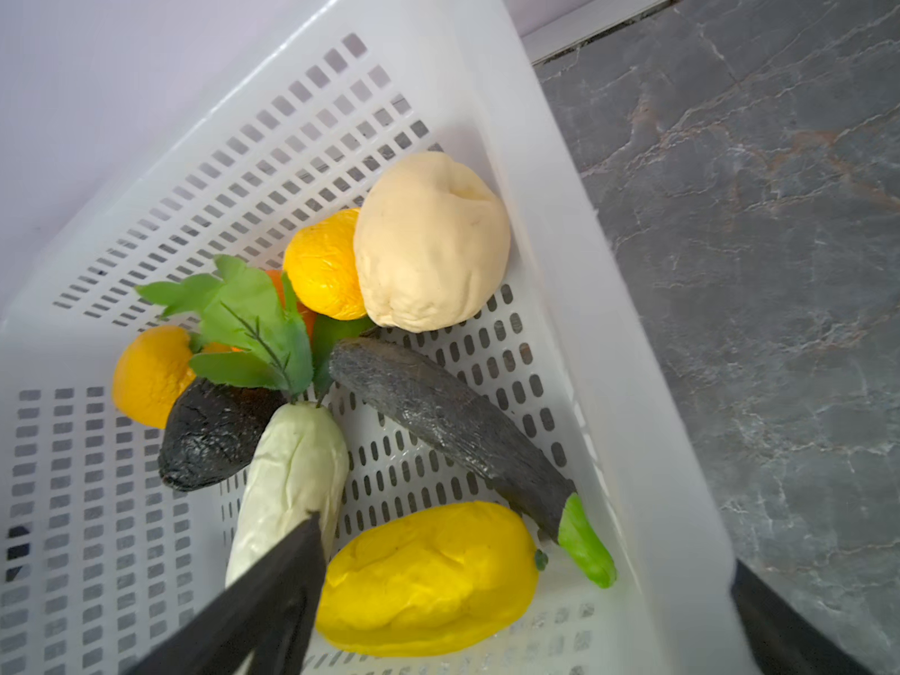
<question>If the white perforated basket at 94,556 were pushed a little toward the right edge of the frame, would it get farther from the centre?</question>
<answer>No.</answer>
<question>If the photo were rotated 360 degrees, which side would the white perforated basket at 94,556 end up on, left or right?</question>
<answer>Left.</answer>
